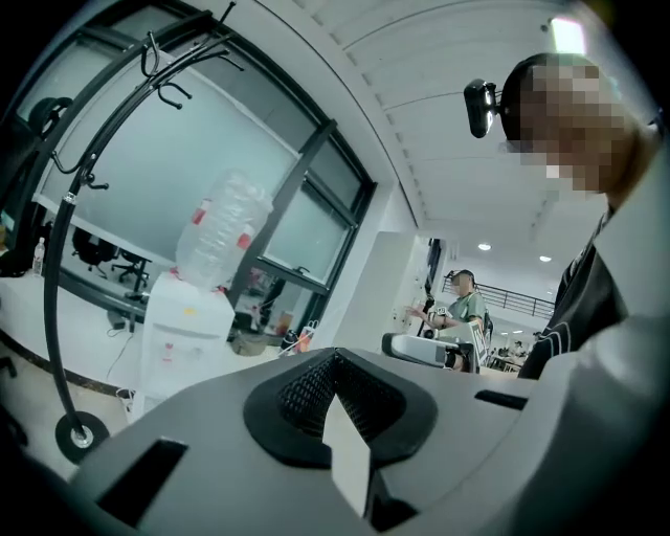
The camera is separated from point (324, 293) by 166.1 centimetres.
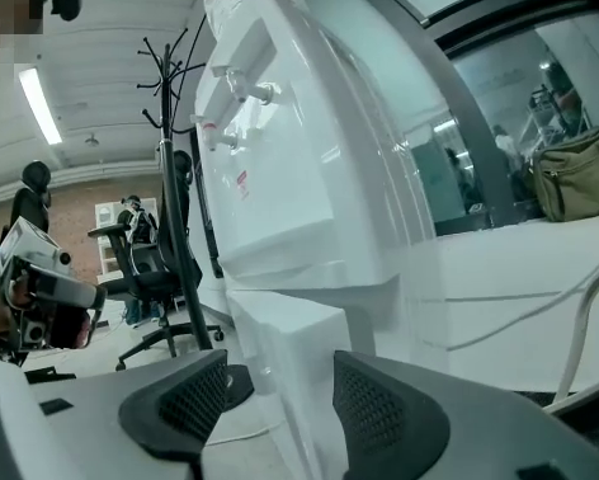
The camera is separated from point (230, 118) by 31.0 centimetres.
